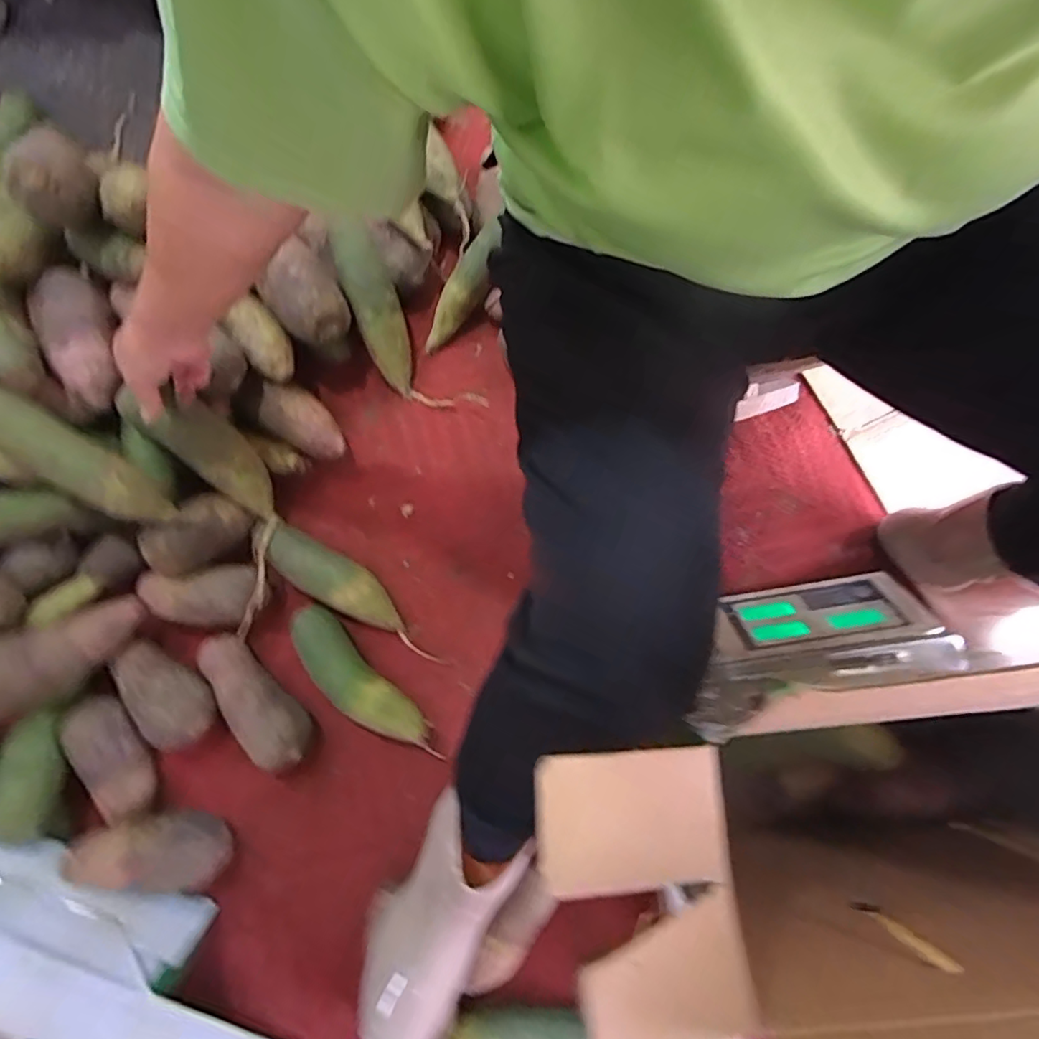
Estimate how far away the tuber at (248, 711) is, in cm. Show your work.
Edges: (199, 647), (302, 760)
Actual size ≈ 17.5 cm
Size in the image = √((302 - 199)² + (760 - 647)²) = 153 px
Focal length ≈ 550 px
Distance = focal length · actual size / size in the image = 550 · 17.5 / 153 = 62.9 cm
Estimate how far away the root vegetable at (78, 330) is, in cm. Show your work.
Edges: (51, 267), (106, 411)
Actual size ≈ 16.1 cm
Size in the image = √((106 - 51)² + (411 - 267)²) = 154 px
Distance = focal length · actual size / size in the image = 550 · 16.1 / 154 = 57.5 cm
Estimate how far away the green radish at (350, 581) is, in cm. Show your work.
Edges: (267, 561), (440, 659)
Actual size ≈ 23.6 cm
Size in the image = √((440 - 267)² + (659 - 561)²) = 199 px
Distance = focal length · actual size / size in the image = 550 · 23.6 / 199 = 65.2 cm
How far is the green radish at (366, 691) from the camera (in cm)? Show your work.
Edges: (305, 607), (442, 759)
Actual size ≈ 23.8 cm
Size in the image = √((442 - 305)² + (759 - 607)²) = 205 px
Distance = focal length · actual size / size in the image = 550 · 23.8 / 205 = 63.9 cm
